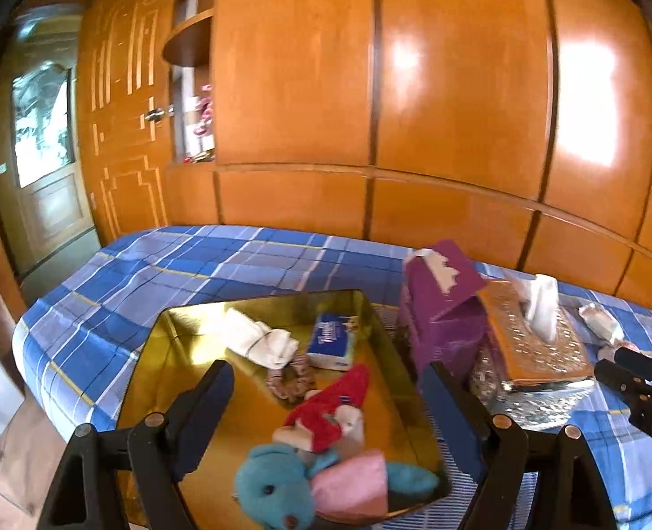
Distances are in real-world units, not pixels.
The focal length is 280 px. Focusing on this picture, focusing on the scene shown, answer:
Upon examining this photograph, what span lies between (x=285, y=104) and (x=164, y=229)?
18.78 inches

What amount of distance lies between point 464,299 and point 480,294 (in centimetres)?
10.0

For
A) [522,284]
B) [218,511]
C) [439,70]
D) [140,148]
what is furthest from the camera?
[140,148]

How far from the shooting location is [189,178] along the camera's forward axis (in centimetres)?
67.2

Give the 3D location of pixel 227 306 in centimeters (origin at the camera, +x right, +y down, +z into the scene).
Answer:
(-12.8, 5.2, 34.0)

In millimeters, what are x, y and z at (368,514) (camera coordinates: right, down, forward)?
(30, 173, 133)

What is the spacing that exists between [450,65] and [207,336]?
2.078 ft

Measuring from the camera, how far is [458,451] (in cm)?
6.5

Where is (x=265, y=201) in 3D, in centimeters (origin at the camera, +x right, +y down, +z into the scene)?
(-14.5, -15.5, 64.5)

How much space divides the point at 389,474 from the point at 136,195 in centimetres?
158.4

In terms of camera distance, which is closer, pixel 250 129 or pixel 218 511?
pixel 218 511

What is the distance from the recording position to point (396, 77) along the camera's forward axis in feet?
1.44

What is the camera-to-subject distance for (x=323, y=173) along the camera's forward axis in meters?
0.58

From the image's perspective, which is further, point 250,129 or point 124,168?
point 124,168

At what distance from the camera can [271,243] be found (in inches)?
23.02

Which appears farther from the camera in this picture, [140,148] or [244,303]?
[140,148]

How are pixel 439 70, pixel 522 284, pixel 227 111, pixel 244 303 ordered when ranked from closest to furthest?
pixel 522 284 < pixel 244 303 < pixel 439 70 < pixel 227 111

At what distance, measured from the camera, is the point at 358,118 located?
1.643ft

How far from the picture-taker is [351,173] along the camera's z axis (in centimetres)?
56.4

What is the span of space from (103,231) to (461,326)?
2.05 meters

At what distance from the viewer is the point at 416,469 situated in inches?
6.25

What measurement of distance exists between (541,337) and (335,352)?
0.724 ft

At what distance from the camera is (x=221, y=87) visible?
1.718 feet
